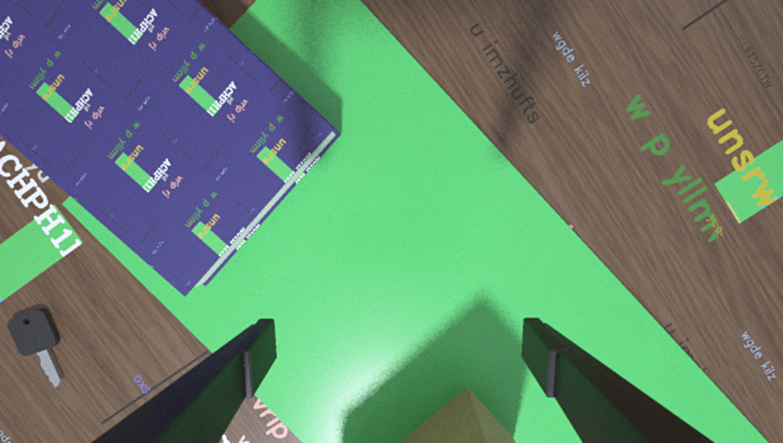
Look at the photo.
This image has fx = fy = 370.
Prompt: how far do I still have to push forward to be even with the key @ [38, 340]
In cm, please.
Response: about 8.1 cm

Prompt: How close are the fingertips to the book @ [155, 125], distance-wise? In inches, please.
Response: about 6.5 in

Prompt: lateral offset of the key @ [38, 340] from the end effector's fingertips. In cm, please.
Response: left 21.7 cm

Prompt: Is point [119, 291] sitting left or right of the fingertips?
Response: left

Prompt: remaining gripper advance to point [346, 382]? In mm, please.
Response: about 80 mm

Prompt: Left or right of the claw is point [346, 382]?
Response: left

